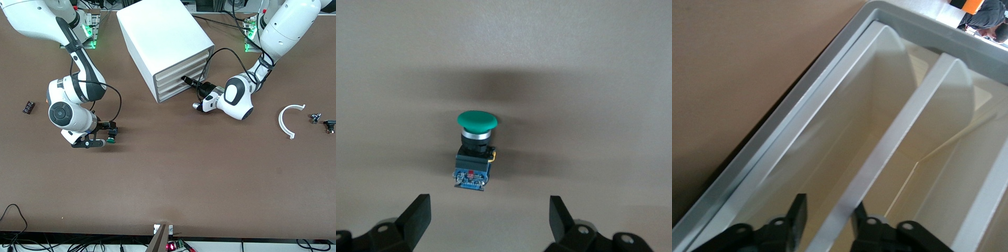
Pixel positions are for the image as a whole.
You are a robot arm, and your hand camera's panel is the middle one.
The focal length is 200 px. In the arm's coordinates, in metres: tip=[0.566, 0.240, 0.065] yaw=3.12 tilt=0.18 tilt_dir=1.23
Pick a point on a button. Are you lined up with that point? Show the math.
Button: at (474, 150)
Spot straight below the gripper: (498, 161)
Error right in the picture ≈ -0.022 m
Error up in the picture ≈ 0.026 m
Picture right, in the arm's axes = (cos(yaw), sin(yaw)) = (cos(3.12), sin(3.12)) = (-1.000, 0.022)
Picture up, in the arm's axes = (-sin(yaw), cos(yaw)) = (-0.022, -1.000)
Move = error right × picture right + error up × picture up = -0.022 × (-1.000, 0.022) + 0.026 × (-0.022, -1.000) = (0.021, -0.026) m
Goal = tip + move = (0.566, 0.240) + (0.021, -0.026) = (0.587, 0.214) m
Length of the move = √(0.021² + (-0.026)²) = 0.033 m
Lined up (within 0.02 m)? 0.033 ≥ 0.02, so no
